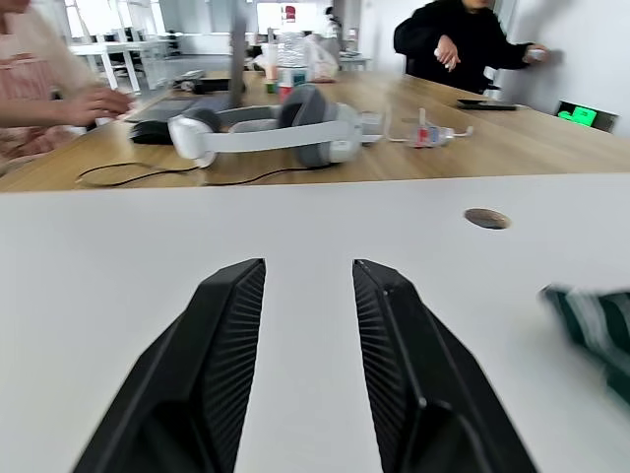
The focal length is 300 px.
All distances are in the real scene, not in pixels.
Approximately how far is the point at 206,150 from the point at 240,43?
15.02 inches

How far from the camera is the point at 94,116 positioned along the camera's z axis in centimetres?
68.4

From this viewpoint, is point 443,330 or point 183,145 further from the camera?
point 183,145

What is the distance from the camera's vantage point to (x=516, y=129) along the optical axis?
66.8 centimetres

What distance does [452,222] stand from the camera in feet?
1.09

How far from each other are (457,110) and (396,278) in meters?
0.91

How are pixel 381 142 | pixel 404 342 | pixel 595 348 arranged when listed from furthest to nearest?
pixel 381 142, pixel 595 348, pixel 404 342

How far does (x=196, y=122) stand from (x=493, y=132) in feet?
1.97

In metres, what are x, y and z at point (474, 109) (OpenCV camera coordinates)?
(0.438, -0.398, 0.831)

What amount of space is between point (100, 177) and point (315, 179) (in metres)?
0.30

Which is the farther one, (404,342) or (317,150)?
(317,150)

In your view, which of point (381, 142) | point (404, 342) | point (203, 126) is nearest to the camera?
point (404, 342)

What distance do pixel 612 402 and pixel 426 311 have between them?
0.19 m

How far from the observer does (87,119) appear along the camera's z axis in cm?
67.9

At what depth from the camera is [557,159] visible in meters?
0.52

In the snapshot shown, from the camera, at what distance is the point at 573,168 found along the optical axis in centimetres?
48.0

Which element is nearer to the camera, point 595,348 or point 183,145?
point 595,348

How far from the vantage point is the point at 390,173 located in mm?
448

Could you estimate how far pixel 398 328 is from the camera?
0.201ft

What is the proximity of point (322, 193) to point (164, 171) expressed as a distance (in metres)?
0.24

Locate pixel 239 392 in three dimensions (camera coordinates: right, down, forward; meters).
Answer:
(-0.018, 0.032, 0.068)

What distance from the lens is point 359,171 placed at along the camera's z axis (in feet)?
1.49

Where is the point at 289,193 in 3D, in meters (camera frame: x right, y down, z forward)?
(-0.036, -0.077, 0.385)
